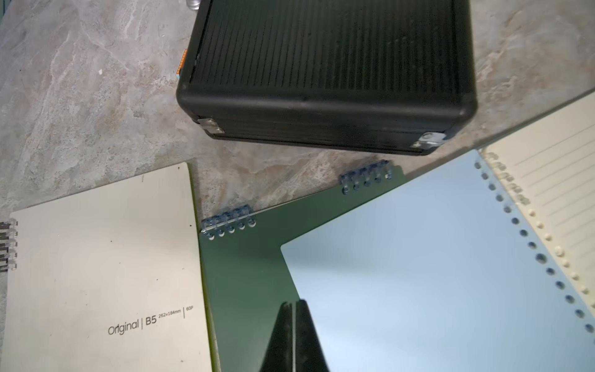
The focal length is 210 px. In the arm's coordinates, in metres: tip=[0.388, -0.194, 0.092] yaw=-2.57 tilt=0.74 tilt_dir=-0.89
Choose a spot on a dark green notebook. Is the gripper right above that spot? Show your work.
Dark green notebook: at (249, 283)
Going straight down, the gripper lands at: (303, 281)
Offset right in the picture ≈ -0.046 m
Offset up in the picture ≈ -0.003 m
Picture right, in the arm's axes = (cos(yaw), sin(yaw)) = (cos(-2.57), sin(-2.57)) = (-0.841, -0.541)
Picture up, in the arm's axes = (-sin(yaw), cos(yaw)) = (0.541, -0.841)
Move = offset right * picture right + offset up * picture up = -0.046 * (-0.841, -0.541) + (-0.003) * (0.541, -0.841) = (0.037, 0.027) m
Target = tip + move = (0.388, -0.194) + (0.037, 0.027) = (0.425, -0.167) m
Length of the move = sqrt(0.037^2 + 0.027^2) = 0.046 m
Lined up (within 0.02 m)? 0.046 >= 0.02, so no
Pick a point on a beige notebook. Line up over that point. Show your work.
Beige notebook: at (106, 304)
Going straight down, the gripper lands at: (303, 281)
Offset right in the picture ≈ -0.174 m
Offset up in the picture ≈ -0.020 m
Picture right, in the arm's axes = (cos(yaw), sin(yaw)) = (cos(-2.57), sin(-2.57)) = (-0.841, -0.541)
Picture up, in the arm's axes = (-sin(yaw), cos(yaw)) = (0.541, -0.841)
Move = offset right * picture right + offset up * picture up = -0.174 * (-0.841, -0.541) + (-0.020) * (0.541, -0.841) = (0.136, 0.111) m
Target = tip + move = (0.388, -0.194) + (0.136, 0.111) = (0.524, -0.083) m
Length of the move = sqrt(0.136^2 + 0.111^2) = 0.176 m
Already lined up (within 0.02 m)? 0.176 >= 0.02, so no
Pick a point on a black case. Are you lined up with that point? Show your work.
Black case: at (331, 74)
Going straight down, the gripper lands at: (303, 281)
Offset right in the picture ≈ 0.024 m
Offset up in the picture ≈ 0.132 m
Picture right, in the arm's axes = (cos(yaw), sin(yaw)) = (cos(-2.57), sin(-2.57)) = (-0.841, -0.541)
Picture up, in the arm's axes = (-sin(yaw), cos(yaw)) = (0.541, -0.841)
Move = offset right * picture right + offset up * picture up = 0.024 * (-0.841, -0.541) + 0.132 * (0.541, -0.841) = (0.051, -0.124) m
Target = tip + move = (0.388, -0.194) + (0.051, -0.124) = (0.439, -0.318) m
Length of the move = sqrt(0.051^2 + (-0.124)^2) = 0.134 m
Lined up (within 0.02 m)? 0.134 >= 0.02, so no
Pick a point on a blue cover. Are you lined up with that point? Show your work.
Blue cover: at (424, 283)
Going straight down, the gripper lands at: (303, 281)
Offset right in the picture ≈ 0.095 m
Offset up in the picture ≈ 0.000 m
Picture right, in the arm's axes = (cos(yaw), sin(yaw)) = (cos(-2.57), sin(-2.57)) = (-0.841, -0.541)
Picture up, in the arm's axes = (-sin(yaw), cos(yaw)) = (0.541, -0.841)
Move = offset right * picture right + offset up * picture up = 0.095 * (-0.841, -0.541) + 0.000 * (0.541, -0.841) = (-0.080, -0.051) m
Target = tip + move = (0.388, -0.194) + (-0.080, -0.051) = (0.308, -0.245) m
Length of the move = sqrt((-0.080)^2 + (-0.051)^2) = 0.095 m
Lined up (within 0.02 m)? 0.095 >= 0.02, so no
